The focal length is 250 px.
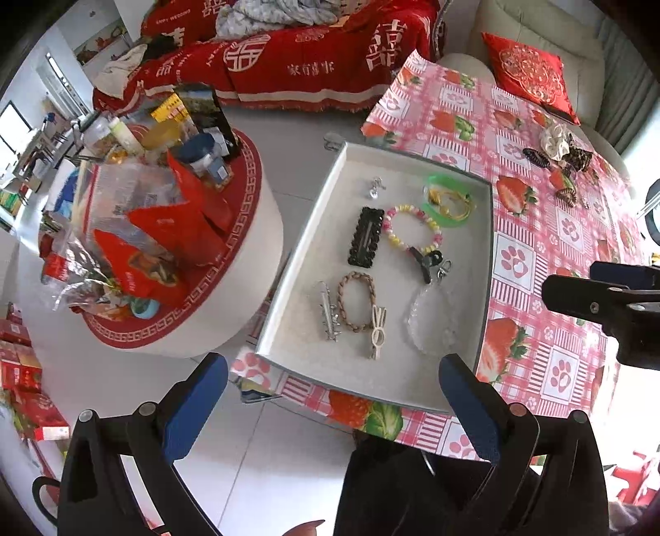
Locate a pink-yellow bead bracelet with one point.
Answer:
[390,231]

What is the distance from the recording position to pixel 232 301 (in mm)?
588

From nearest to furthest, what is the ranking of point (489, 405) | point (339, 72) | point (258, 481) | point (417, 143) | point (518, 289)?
1. point (489, 405)
2. point (518, 289)
3. point (417, 143)
4. point (258, 481)
5. point (339, 72)

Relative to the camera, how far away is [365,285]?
0.885ft

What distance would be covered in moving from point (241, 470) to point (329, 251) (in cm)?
89.1

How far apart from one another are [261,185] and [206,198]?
0.556ft

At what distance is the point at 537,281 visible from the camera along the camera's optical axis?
0.263 meters

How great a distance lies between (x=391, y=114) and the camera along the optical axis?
37.3 cm

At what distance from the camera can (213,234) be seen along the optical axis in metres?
0.452

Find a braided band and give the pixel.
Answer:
(357, 301)

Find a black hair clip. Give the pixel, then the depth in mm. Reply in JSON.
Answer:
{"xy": [365, 236], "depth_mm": 280}

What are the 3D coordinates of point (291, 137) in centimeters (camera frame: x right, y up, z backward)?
(-19.9, 69.8, -108.0)

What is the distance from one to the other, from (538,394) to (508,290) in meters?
0.144

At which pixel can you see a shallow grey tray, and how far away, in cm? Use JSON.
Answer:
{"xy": [483, 264], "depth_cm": 25.8}

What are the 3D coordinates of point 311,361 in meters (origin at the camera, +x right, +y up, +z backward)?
(-0.022, -0.081, -0.248)

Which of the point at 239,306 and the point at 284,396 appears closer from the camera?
the point at 284,396

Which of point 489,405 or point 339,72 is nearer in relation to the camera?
point 489,405

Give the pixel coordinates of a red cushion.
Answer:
[532,74]

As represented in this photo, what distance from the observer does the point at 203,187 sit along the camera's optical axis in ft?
1.500

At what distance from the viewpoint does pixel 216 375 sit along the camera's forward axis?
0.098 meters

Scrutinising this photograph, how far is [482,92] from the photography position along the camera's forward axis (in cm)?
40.7

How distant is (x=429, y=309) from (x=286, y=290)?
15.2 centimetres

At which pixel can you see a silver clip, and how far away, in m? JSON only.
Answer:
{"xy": [328, 311], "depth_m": 0.258}
